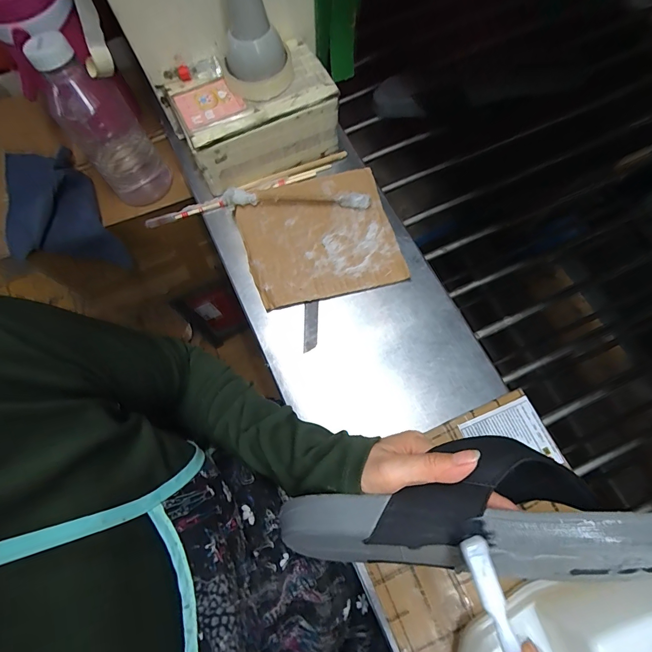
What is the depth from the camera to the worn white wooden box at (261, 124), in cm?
48.3
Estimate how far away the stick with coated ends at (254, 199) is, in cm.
47.5
